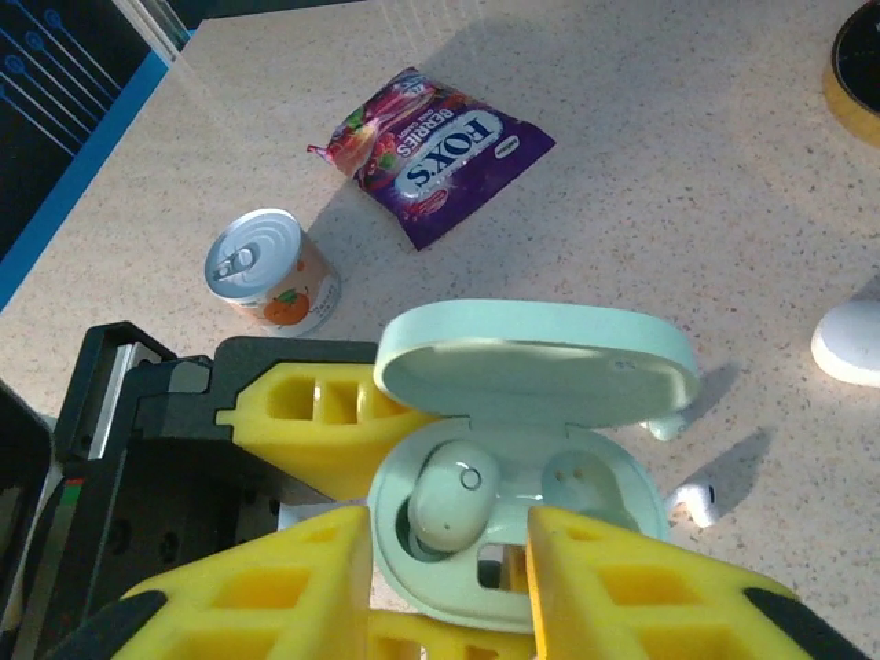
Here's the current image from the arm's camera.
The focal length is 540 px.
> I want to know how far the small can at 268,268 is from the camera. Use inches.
14.0 in
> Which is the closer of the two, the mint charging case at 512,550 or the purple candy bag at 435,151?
The mint charging case
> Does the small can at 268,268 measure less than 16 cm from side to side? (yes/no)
Yes
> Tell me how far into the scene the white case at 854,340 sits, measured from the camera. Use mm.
263 mm
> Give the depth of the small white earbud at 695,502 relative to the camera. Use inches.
10.4 in
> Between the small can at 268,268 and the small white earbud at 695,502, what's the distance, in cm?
28.6 cm
